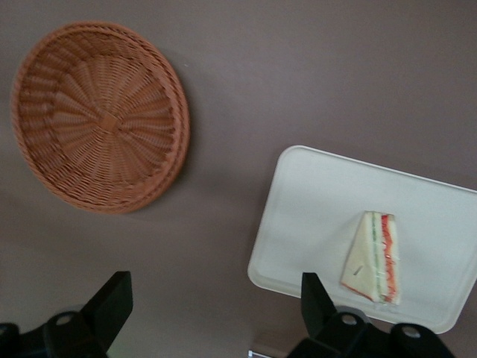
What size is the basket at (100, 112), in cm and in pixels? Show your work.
Real span: about 28.7 cm
Opposite edges: (100, 22), (100, 212)
Apparent span = 212 - 22 = 190 px
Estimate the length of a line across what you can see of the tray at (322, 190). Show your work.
Real span: about 25.7 cm
Opposite edges: (353, 306), (389, 168)
Apparent span = sqrt((389 - 353)^2 + (306 - 168)^2) = 143 px
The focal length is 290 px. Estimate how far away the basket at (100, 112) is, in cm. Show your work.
Depth = focal length * real span / apparent span = 290 * 28.7 / 190 = 43.8 cm
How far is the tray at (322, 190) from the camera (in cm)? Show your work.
Depth = focal length * real span / apparent span = 290 * 25.7 / 143 = 52.1 cm
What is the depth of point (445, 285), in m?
0.50
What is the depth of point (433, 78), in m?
0.44
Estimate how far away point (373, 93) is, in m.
0.45
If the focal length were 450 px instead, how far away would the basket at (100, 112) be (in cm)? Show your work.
Depth = focal length * real span / apparent span = 450 * 28.7 / 190 = 68.0 cm
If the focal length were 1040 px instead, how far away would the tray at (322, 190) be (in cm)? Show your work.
Depth = focal length * real span / apparent span = 1040 * 25.7 / 143 = 186.9 cm
